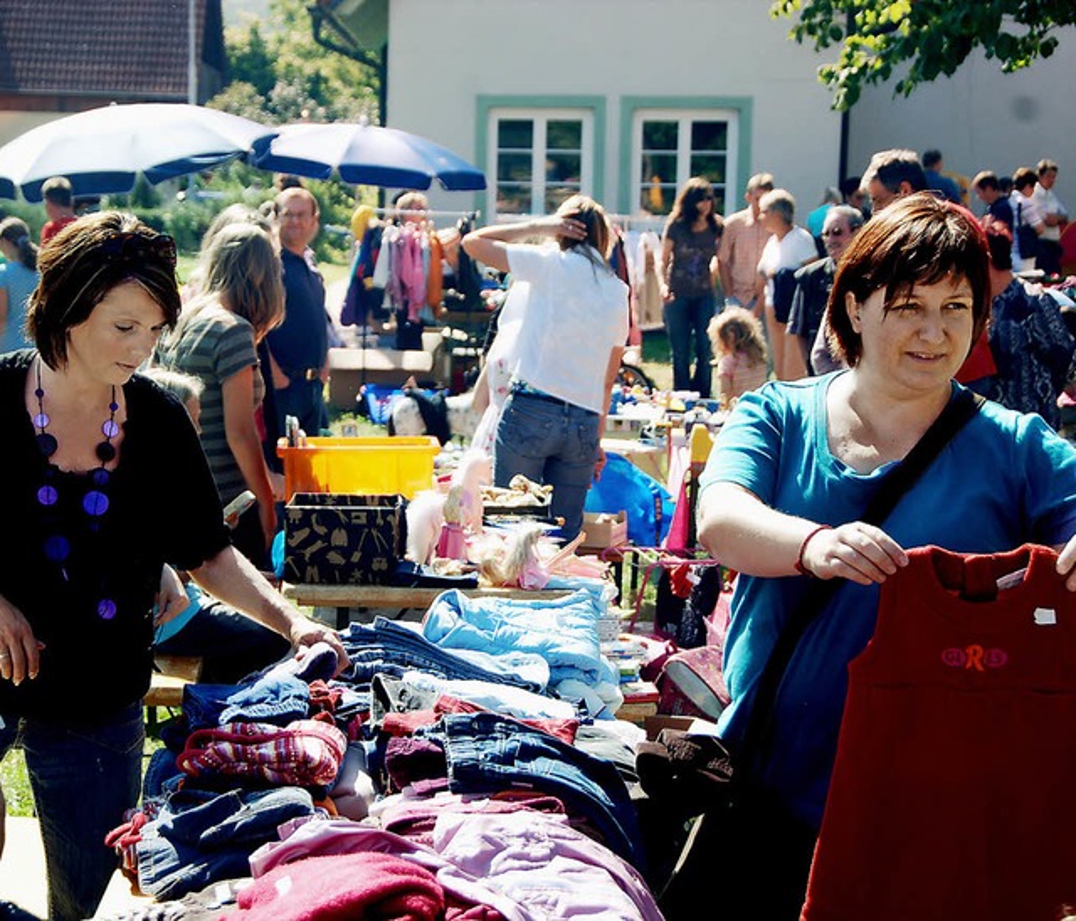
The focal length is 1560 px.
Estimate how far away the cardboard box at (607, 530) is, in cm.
675.0
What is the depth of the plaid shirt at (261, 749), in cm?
301.2
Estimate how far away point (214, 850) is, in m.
2.797
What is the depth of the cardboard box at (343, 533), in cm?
496.1
